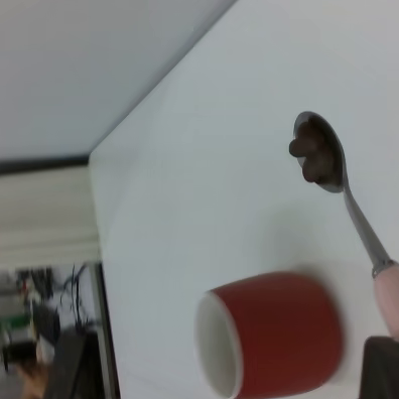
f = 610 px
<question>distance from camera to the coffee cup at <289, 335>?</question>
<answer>41.9 centimeters</answer>
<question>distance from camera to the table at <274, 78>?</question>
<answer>48.1 centimeters</answer>
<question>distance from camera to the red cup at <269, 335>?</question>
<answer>41.3 centimeters</answer>
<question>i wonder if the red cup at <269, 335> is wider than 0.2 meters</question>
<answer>no</answer>
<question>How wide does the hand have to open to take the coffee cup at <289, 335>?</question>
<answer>10.6 centimeters</answer>
